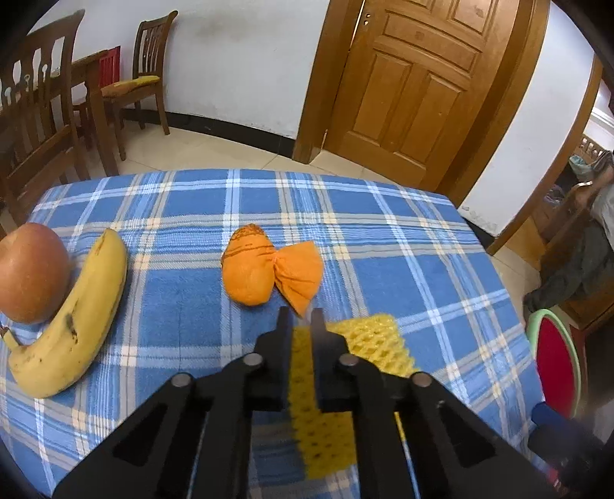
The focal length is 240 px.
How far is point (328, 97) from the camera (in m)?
1.05
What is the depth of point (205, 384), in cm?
6.6
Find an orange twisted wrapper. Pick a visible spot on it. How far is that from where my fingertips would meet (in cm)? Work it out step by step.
Where the fingertips would meet: pixel (304, 315), depth: about 13.1 cm
Orange twisted wrapper: pixel (252, 265), depth: about 13.0 cm
Ahead = object depth - fingertip depth = 13.0 - 13.1 = -0.1 cm
Right of the fingertips: about -2.9 cm
Down from the fingertips: about -2.8 cm
Distance = sqrt(ahead^2 + right^2 + down^2) = sqrt((-0.1)^2 + (-2.9)^2 + (-2.8)^2) = 4.0 cm
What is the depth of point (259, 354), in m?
0.08
